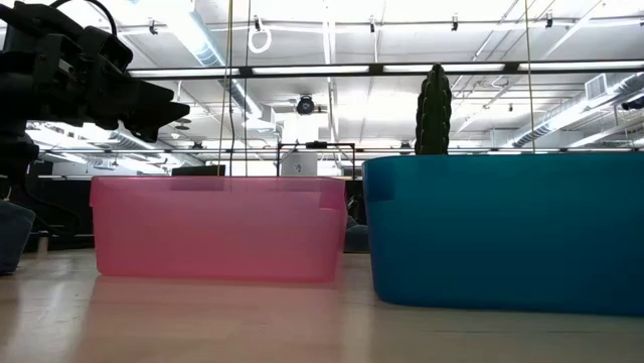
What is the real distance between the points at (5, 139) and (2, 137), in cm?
0.4
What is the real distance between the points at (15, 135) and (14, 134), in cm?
0.1
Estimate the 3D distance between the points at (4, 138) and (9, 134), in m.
0.009
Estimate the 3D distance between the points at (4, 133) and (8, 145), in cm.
1.5
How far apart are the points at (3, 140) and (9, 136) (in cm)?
0.9
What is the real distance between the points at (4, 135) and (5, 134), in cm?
0.2
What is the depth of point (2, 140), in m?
0.394
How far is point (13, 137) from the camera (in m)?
0.407
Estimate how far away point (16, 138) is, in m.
0.411
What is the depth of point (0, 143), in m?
0.393
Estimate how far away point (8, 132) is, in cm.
40.2
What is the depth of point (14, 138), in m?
0.408
